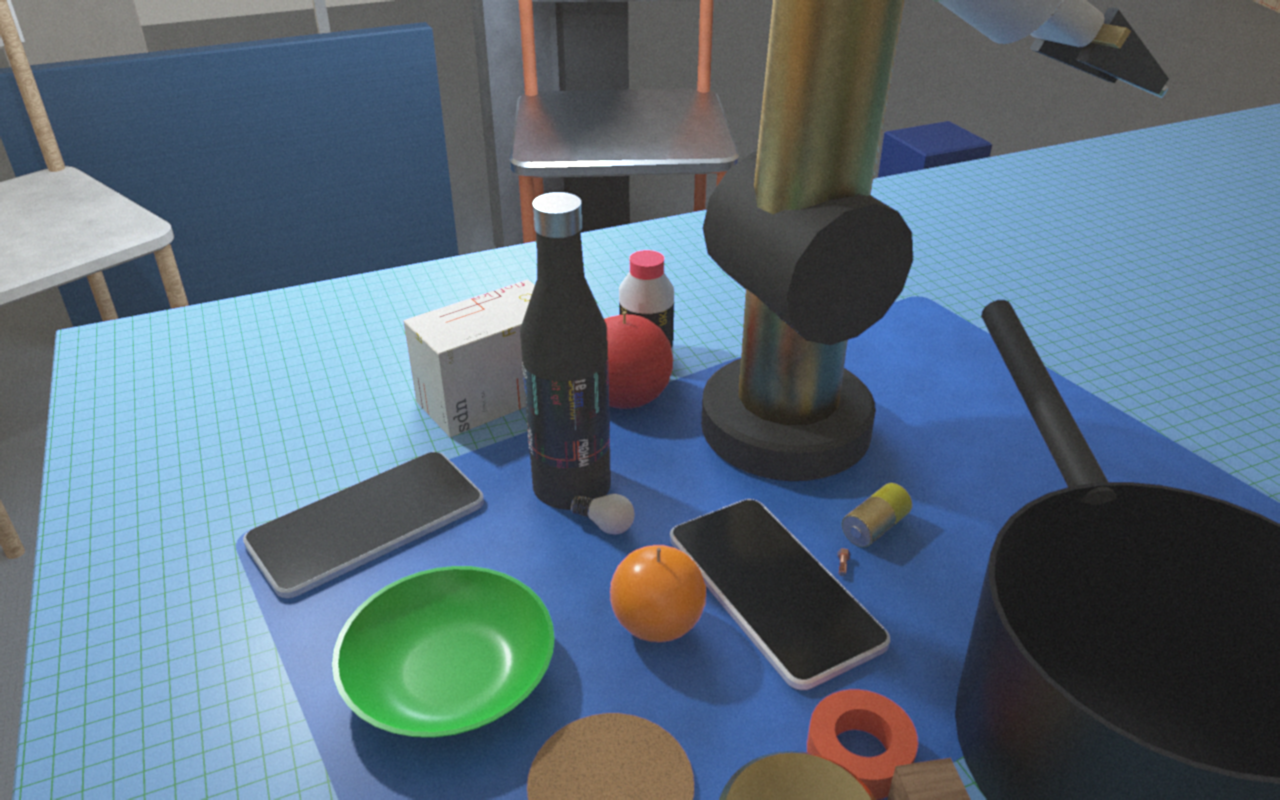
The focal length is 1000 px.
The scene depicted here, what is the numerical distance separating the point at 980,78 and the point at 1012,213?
9.434 ft

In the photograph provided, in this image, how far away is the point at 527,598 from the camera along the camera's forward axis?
0.641 metres

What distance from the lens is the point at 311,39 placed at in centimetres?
204.4

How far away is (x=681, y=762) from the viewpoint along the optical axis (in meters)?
0.564

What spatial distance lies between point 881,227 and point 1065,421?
0.171 meters

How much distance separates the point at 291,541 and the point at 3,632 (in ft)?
3.774

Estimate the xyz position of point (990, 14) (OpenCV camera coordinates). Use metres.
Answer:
(0.246, -0.270, 0.704)

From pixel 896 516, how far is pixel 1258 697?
0.781ft

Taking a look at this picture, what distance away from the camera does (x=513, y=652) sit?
2.054 feet

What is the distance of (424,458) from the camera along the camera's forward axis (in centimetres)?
78.0

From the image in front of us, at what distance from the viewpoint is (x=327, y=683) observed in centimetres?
61.4

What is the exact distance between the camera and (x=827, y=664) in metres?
0.615

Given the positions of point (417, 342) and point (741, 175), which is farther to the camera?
point (417, 342)

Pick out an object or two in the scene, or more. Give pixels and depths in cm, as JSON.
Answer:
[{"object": "bulb", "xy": [606, 512], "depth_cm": 70.5}]

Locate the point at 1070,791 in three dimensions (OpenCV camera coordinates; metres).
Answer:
(0.208, 0.190, 0.487)

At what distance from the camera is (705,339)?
0.937m

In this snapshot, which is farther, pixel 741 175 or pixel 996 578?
pixel 741 175

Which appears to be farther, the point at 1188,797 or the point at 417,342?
the point at 417,342
